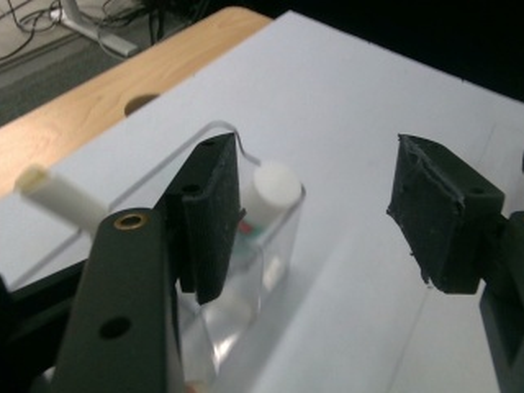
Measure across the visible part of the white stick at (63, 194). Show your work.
Physical size ≈ 1.2 cm
Edges: (52, 213), (71, 183)
Apparent size = sqrt((71 - 52)^2 + (213 - 183)^2) = 36 px
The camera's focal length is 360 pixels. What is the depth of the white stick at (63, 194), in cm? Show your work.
Distance from the camera = focal length * physical size / apparent size = 360 * 1.2 / 36 = 12.0 cm
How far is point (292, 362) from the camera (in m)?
0.213
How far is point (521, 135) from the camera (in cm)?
37.5
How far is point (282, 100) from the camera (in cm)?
37.0
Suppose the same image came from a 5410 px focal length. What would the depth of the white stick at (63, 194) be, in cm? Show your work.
Distance from the camera = focal length * physical size / apparent size = 5410 * 1.2 / 36 = 180.3 cm
